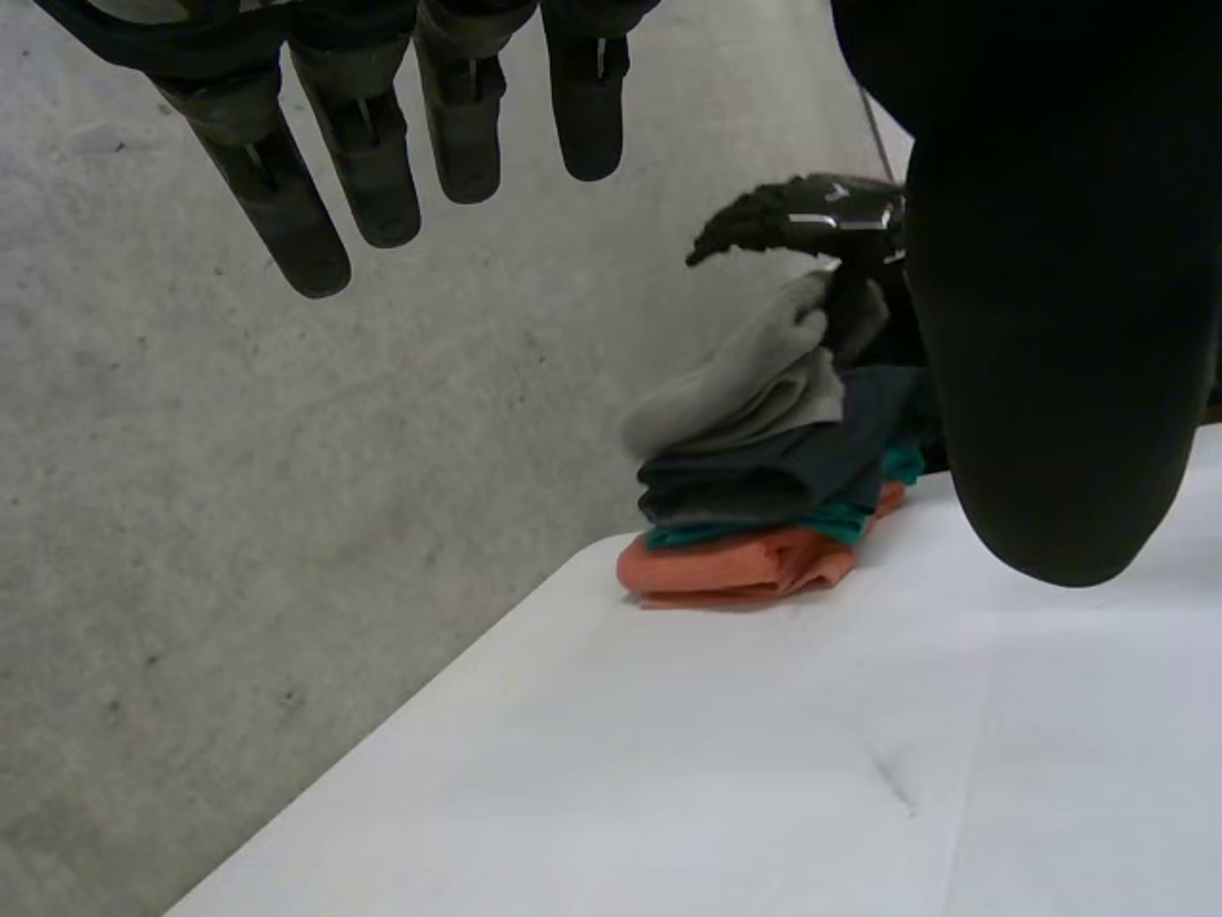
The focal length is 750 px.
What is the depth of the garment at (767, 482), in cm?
63.8
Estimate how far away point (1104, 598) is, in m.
0.44
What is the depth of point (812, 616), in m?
0.56
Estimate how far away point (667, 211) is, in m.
1.33
